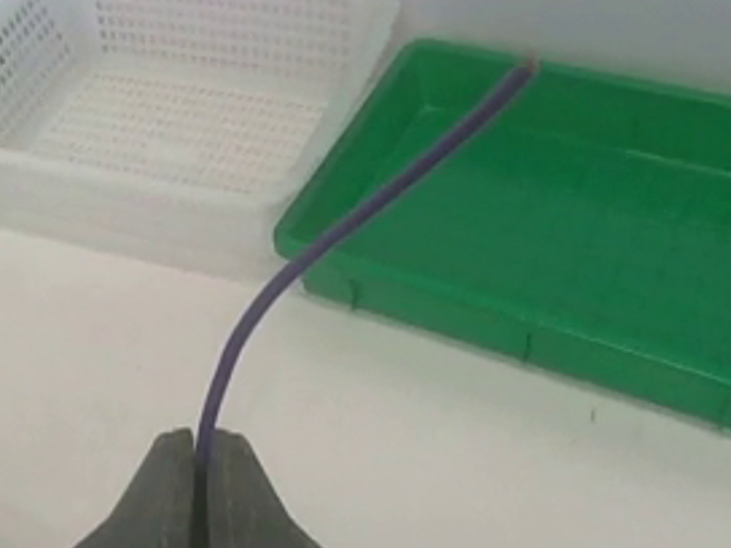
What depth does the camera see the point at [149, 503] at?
109 mm
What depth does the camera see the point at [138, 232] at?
810 mm
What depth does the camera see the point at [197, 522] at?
104 mm
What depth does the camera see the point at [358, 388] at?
735 mm
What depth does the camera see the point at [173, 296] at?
804 mm
